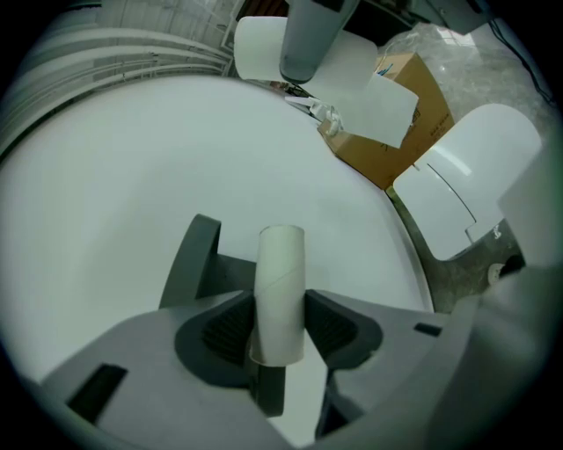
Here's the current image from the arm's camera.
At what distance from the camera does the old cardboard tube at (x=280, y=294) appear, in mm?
74 millimeters

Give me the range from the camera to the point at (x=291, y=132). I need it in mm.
581 millimeters

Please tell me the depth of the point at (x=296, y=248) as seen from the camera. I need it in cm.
8.7 centimeters

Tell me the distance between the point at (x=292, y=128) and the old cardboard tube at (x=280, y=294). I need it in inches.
30.9 inches

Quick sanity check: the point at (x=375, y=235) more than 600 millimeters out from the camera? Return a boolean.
False

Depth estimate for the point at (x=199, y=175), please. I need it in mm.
226 millimeters

